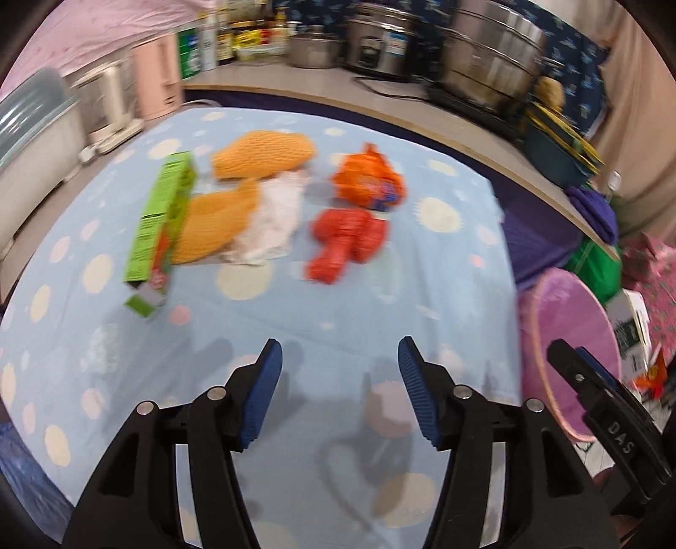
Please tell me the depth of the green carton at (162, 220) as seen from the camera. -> about 17.9 centimetres
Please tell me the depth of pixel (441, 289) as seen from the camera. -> about 25.1 centimetres
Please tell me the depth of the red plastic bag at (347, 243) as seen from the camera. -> about 23.1 centimetres
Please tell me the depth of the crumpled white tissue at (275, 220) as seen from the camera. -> about 24.3 centimetres
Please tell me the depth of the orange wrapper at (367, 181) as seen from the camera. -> about 25.7 centimetres
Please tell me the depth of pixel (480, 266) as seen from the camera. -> about 28.1 centimetres
